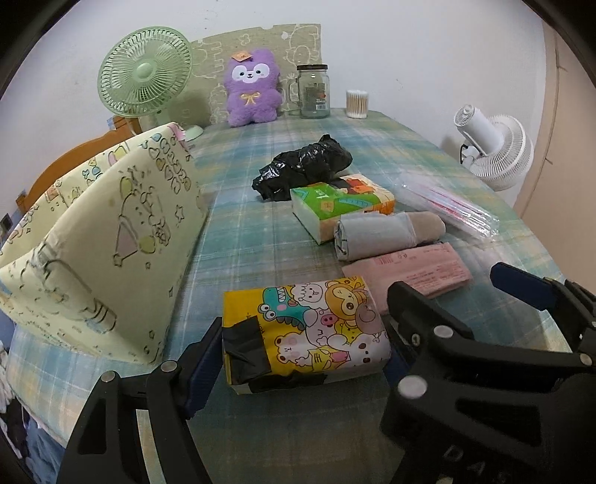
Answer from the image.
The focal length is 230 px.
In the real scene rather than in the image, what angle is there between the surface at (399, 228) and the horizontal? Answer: about 19°
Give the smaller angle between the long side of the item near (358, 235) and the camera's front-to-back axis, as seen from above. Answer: about 88°
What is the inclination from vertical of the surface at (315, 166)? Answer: about 27°
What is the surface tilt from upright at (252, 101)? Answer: about 16°
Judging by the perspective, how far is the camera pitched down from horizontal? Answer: about 43°
